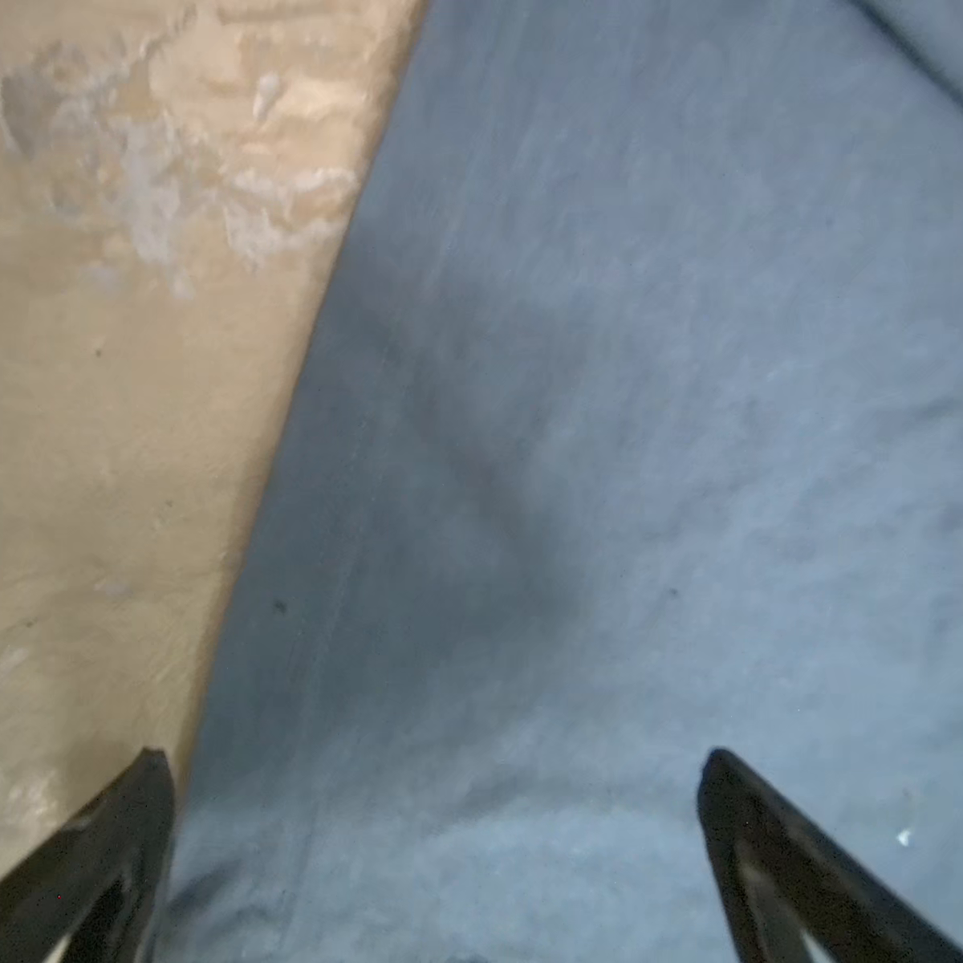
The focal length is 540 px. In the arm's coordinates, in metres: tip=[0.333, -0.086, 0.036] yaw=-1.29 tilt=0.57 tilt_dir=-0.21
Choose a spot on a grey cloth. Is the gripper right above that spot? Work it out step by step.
Grey cloth: at (709, 298)
Spot straight below the gripper: (403, 723)
Gap right in the image: about 0.074 m
Gap up in the image: about 0.092 m
Image right, in the arm's axes = (cos(yaw), sin(yaw)) = (cos(-1.29), sin(-1.29)) = (0.277, -0.961)
Image up, in the arm's axes = (-sin(yaw), cos(yaw)) = (0.961, 0.277)
Move = gap right * image right + gap up * image up = 0.074 * (0.277, -0.961) + 0.092 * (0.961, 0.277) = (0.109, -0.046) m
Target = tip + move = (0.333, -0.086) + (0.109, -0.046) = (0.442, -0.132) m
Length of the move = sqrt(0.109^2 + (-0.046)^2) = 0.118 m
Lined up (within 0.02 m)? 0.118 >= 0.02, so no
